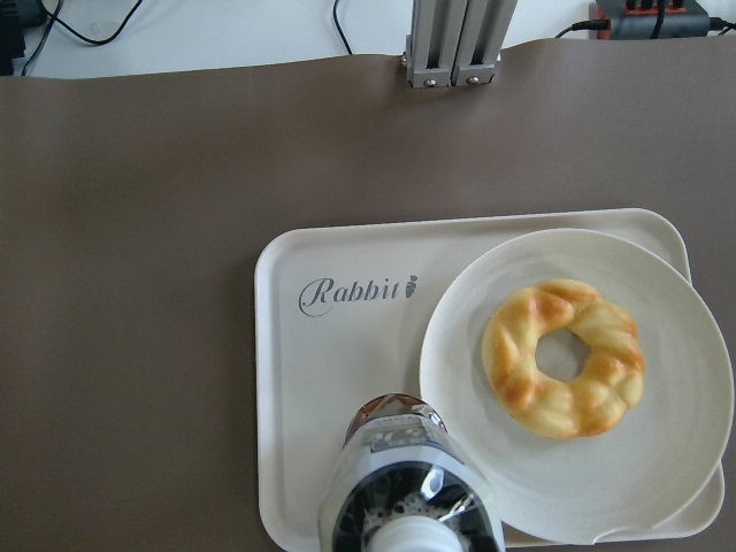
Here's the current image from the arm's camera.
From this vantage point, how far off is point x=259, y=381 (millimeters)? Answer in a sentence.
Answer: Relative to the camera, point x=259, y=381 sits at a depth of 369 millimeters.
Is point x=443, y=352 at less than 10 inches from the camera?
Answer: No
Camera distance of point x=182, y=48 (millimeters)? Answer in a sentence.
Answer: The z-distance from the camera to point x=182, y=48 is 544 millimeters.
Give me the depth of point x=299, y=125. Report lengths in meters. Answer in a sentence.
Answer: The range from the camera to point x=299, y=125 is 0.409 meters.
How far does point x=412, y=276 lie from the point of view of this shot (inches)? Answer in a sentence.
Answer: The range from the camera to point x=412, y=276 is 15.2 inches.
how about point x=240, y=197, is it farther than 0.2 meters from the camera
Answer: Yes
